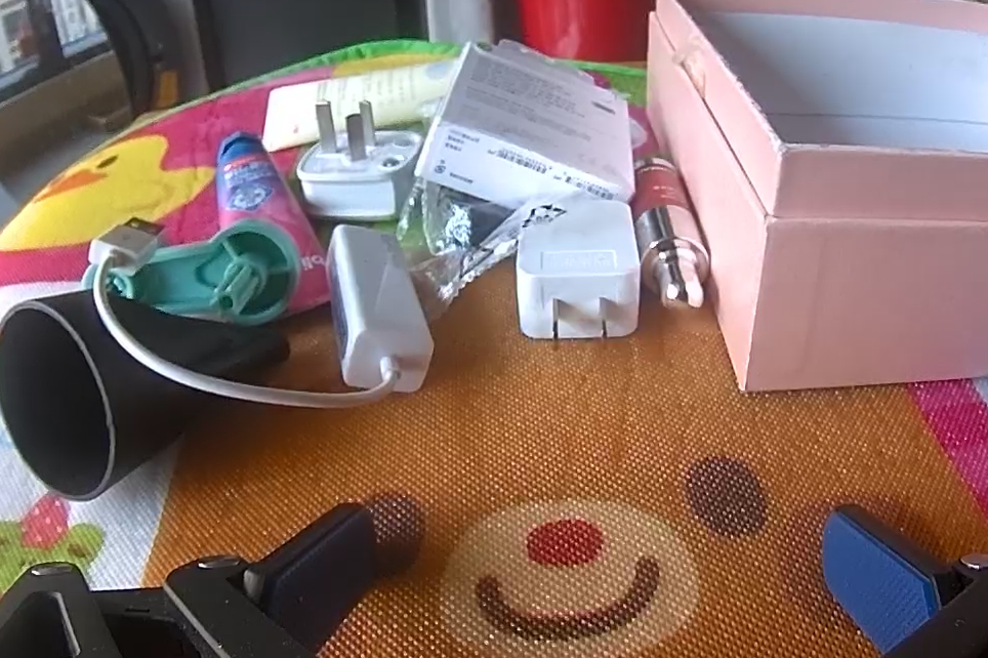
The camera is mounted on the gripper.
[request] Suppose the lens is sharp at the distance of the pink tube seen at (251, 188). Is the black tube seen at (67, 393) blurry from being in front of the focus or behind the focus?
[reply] in front of the focus
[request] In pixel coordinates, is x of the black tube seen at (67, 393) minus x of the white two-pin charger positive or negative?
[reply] negative
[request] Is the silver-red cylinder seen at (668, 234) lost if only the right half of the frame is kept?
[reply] no
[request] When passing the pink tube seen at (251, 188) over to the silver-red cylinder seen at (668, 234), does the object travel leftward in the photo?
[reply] no
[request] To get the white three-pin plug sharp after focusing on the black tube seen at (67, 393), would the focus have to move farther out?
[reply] yes
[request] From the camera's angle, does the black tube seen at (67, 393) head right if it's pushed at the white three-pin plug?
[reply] yes
